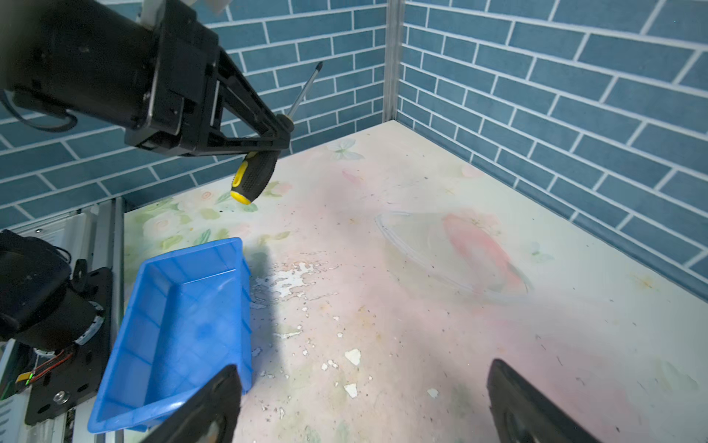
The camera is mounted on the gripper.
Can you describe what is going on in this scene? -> A black robot gripper is holding a screwdriver above a worn, pale tabletop with faded floral patterns. An empty blue plastic bin sits on the left, and blue brick-patterned walls with white lines meet in a corner behind the table.
Range to the bin at pixel (192, 325) (mm)? -> 346 millimetres.
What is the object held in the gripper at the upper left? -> A screwdriver
what is distance of the surface at (205, 169) to the camera
Use mm. -> 596 millimetres.
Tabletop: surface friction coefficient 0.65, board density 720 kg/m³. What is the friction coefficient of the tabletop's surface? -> The tabletop's surface friction coefficient is 0.65.
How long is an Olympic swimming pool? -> 50 metres
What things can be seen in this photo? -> There is a black robot arm with a gripper, a yellow and black screwdriver, an empty blue bin, and a blue brick-patterned wall.
How far is the surface at (569, 144) located from the surface at (287, 83) (mm)? -> 601 millimetres.
